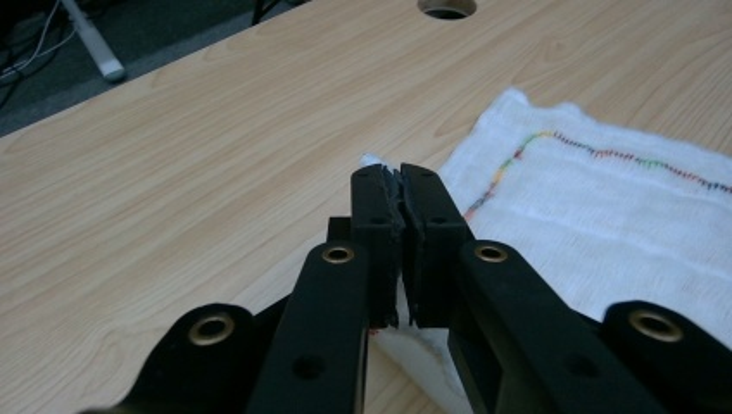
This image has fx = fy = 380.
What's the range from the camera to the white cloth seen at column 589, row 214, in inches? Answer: 7.6 in
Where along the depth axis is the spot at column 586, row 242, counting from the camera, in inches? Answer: 7.2 in
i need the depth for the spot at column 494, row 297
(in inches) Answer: 2.5 in
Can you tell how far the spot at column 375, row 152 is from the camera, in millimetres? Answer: 219 mm
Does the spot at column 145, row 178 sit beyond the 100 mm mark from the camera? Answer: yes
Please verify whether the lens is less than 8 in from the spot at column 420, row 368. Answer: yes
